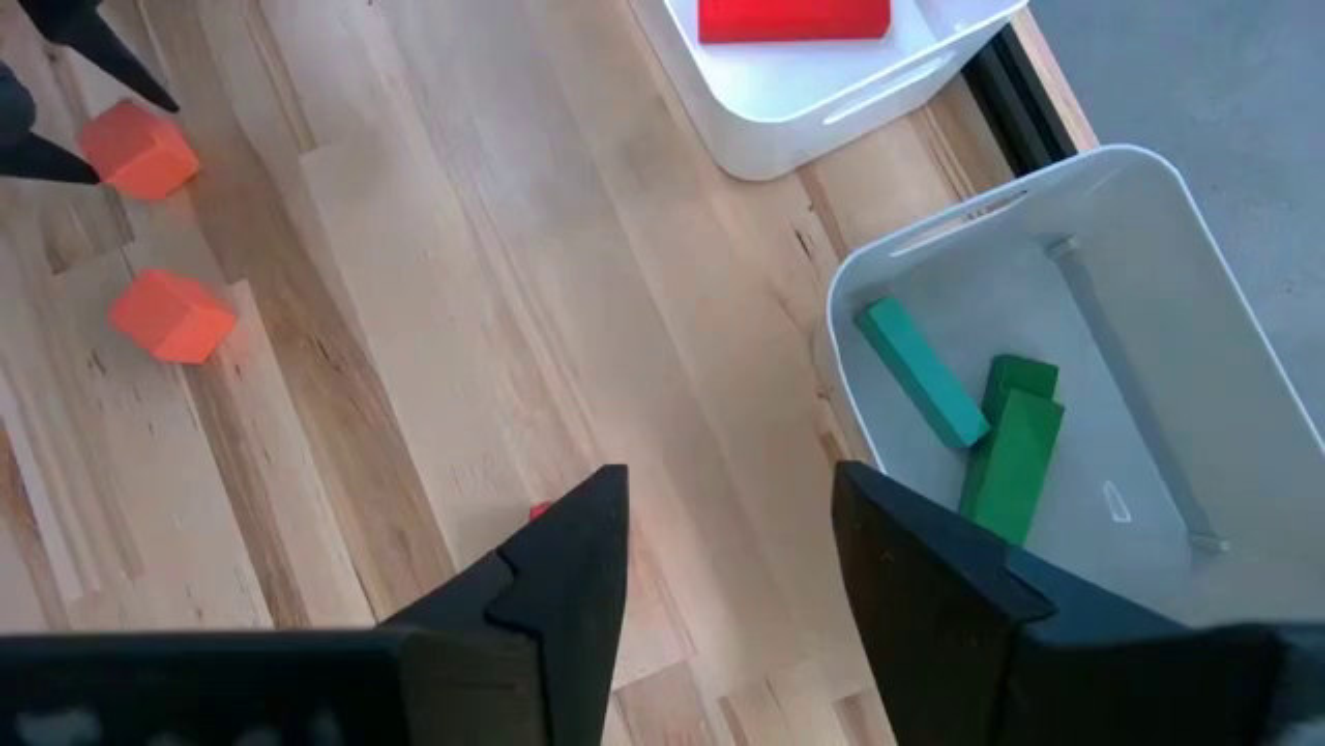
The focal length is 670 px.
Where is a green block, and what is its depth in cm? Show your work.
Position in the image: (885, 324)
Endpoints: (872, 305), (972, 441)
Apparent size = sqrt((972 - 872)**2 + (441 - 305)**2) = 169 px
True size ~ 7.3 cm
Depth = focal length * true size / apparent size = 670 * 7.3 / 169 = 28.9 cm
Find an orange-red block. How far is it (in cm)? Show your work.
Position in the image: (168, 311)
Endpoints: (145, 348), (200, 284)
Apparent size = sqrt((200 - 145)**2 + (348 - 284)**2) = 84 px
True size ~ 3.8 cm
Depth = focal length * true size / apparent size = 670 * 3.8 / 84 = 30.3 cm
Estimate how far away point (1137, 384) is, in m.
0.306
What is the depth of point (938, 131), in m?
0.328
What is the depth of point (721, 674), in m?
0.303
